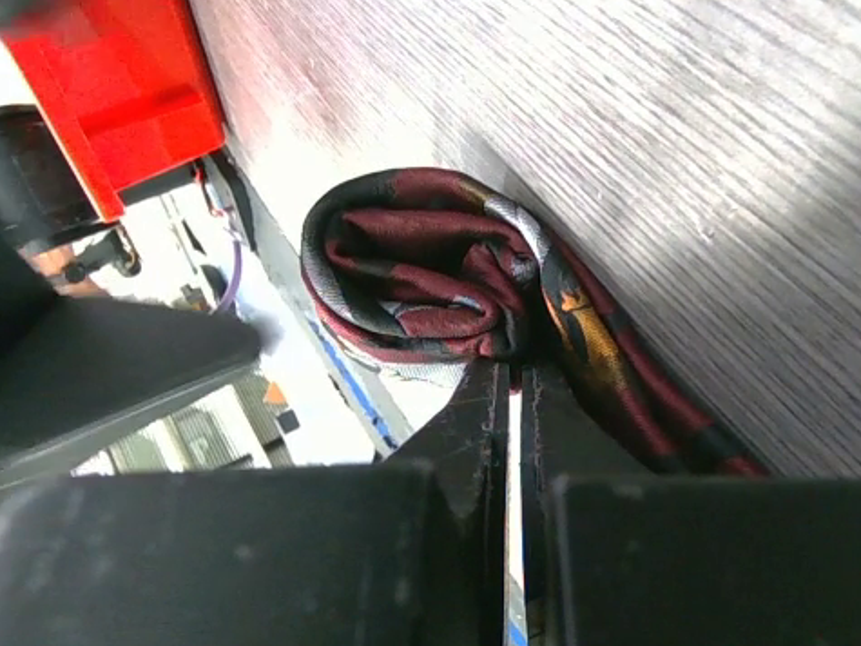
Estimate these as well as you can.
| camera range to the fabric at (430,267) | 15 centimeters |
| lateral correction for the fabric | left by 2 centimeters |
